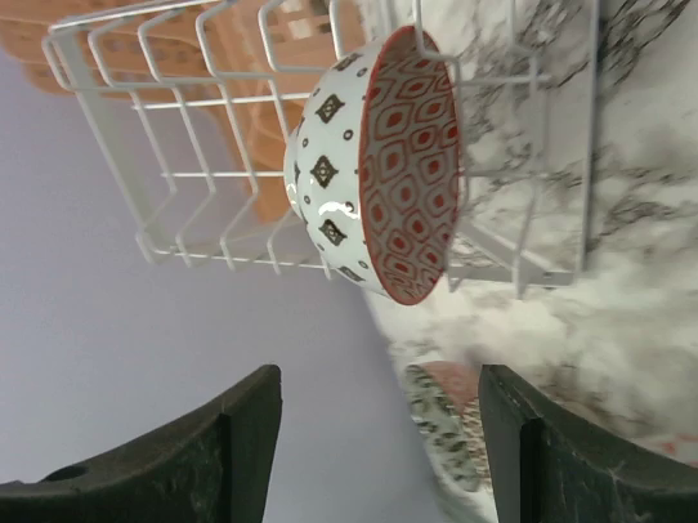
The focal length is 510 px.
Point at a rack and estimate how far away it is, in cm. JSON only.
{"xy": [483, 256], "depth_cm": 36.2}
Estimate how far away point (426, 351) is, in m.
0.551
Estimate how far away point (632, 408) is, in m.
0.284
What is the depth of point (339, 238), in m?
0.190
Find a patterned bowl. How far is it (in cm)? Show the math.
Position in the image: (374, 170)
Edges: (370, 289), (379, 41)
Size in pixels = sqrt((379 - 370)**2 + (289 - 41)**2) = 248 px
Physical size ~ 9.1 cm
Depth = focal length * physical size / size in pixels = 510 * 9.1 / 248 = 18.7 cm
